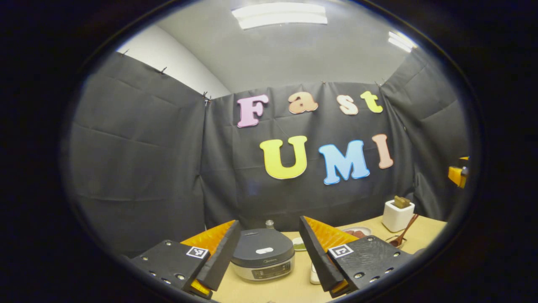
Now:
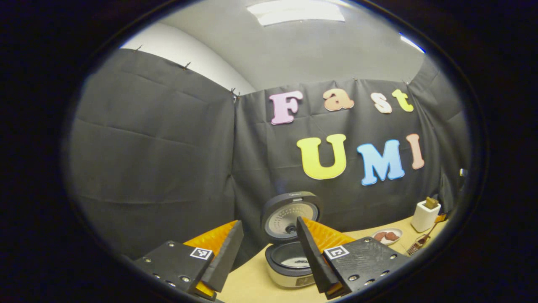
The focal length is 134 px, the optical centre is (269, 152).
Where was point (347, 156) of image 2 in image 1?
[308, 157]
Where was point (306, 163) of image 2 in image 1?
[268, 163]
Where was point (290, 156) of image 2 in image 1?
[254, 157]
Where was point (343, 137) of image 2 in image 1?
[304, 138]
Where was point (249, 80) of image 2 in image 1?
[225, 83]
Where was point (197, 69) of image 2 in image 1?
[173, 73]
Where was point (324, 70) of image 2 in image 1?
[299, 73]
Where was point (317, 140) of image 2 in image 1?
[279, 142]
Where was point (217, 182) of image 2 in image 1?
[186, 182]
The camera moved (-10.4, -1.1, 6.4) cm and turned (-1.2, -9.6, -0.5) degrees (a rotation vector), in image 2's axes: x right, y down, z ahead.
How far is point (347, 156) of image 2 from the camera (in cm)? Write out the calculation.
In image 1: (308, 157)
Lens distortion: too large to triangulate
Estimated depth ~ 81.8 cm
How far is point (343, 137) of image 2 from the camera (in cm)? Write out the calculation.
In image 1: (304, 138)
Lens distortion: too large to triangulate
Estimated depth ~ 85.4 cm
